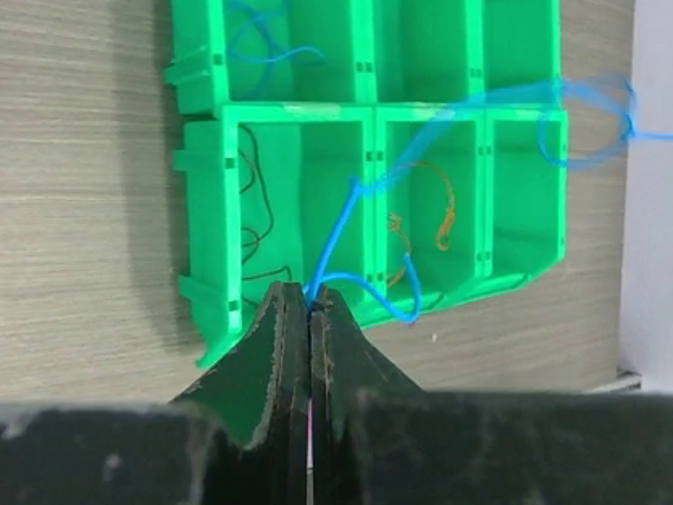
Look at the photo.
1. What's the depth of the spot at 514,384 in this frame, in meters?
Approximately 0.717 m
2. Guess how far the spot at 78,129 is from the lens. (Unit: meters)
Approximately 0.405 m
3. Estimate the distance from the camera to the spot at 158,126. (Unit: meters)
Approximately 0.439 m
